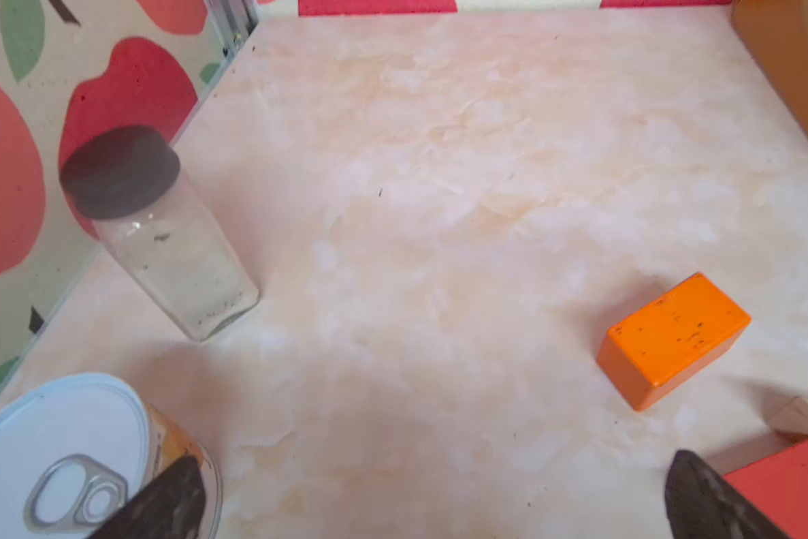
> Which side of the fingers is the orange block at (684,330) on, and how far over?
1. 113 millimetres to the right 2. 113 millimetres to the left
1
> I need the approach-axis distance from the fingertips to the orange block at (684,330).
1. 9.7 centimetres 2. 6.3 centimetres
1
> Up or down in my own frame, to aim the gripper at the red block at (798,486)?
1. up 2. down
2
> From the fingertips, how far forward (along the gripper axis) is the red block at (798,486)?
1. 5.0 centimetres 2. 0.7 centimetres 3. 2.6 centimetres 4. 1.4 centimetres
1
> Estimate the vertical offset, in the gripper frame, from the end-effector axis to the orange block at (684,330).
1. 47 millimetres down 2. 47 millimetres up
1
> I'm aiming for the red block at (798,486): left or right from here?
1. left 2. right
2
